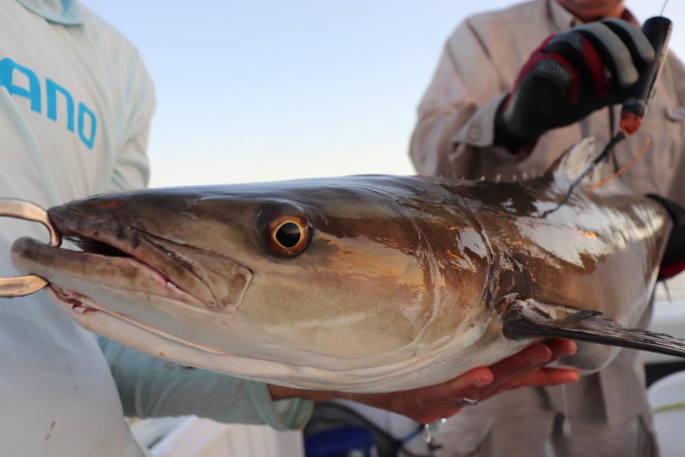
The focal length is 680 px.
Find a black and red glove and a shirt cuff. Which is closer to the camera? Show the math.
Black and red glove: pixel (572, 79), depth ≈ 72.9 cm
Shirt cuff: pixel (279, 408), depth ≈ 62.8 cm
Compare the depths: 62.8 < 72.9
Closer to the camera: shirt cuff
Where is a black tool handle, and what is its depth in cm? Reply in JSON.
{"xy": [654, 68], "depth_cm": 69.0}
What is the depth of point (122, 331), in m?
0.425
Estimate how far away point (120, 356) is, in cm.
63.7
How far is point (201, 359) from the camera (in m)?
0.443
